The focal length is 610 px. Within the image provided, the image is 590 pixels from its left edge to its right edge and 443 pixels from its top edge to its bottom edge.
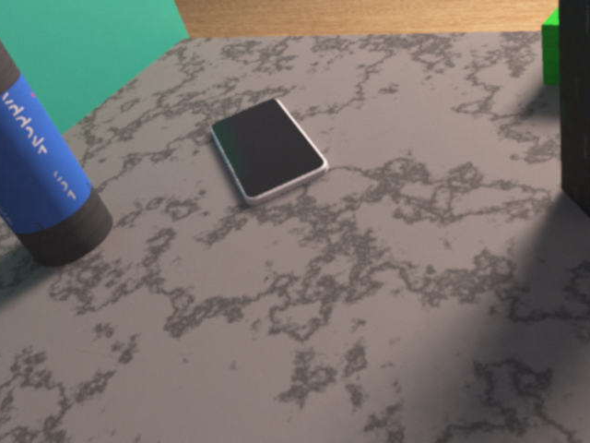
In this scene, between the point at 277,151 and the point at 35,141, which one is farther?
the point at 277,151

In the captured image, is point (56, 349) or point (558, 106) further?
point (558, 106)

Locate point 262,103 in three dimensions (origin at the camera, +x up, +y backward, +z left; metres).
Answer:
(0.123, -0.635, 0.034)

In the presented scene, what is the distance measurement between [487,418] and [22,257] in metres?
0.43

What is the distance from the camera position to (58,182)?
1.630 feet

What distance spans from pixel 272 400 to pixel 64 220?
0.26 metres

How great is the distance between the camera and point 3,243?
0.59 meters

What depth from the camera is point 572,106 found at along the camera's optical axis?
0.36m

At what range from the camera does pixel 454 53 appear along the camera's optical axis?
2.025 feet

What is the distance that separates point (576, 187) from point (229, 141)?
32.5 cm

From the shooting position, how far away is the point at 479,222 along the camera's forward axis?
0.42 m

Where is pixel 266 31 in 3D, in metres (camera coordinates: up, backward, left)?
(0.816, -2.616, 0.120)

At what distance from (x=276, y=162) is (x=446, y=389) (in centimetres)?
27.4

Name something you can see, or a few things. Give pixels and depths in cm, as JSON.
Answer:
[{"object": "phone", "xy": [267, 151], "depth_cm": 56.0}]

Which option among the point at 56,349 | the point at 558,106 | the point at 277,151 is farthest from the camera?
the point at 277,151

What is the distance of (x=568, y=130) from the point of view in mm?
381

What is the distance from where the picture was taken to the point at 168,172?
1.970 ft

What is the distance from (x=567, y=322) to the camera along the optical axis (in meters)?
0.34
